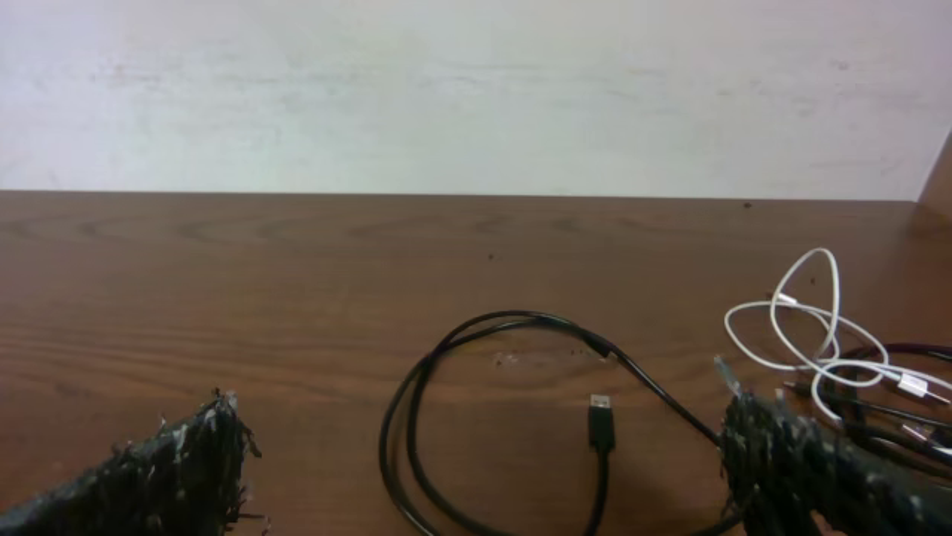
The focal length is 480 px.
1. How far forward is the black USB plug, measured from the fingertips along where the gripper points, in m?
0.180
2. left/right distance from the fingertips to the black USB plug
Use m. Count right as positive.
+0.083
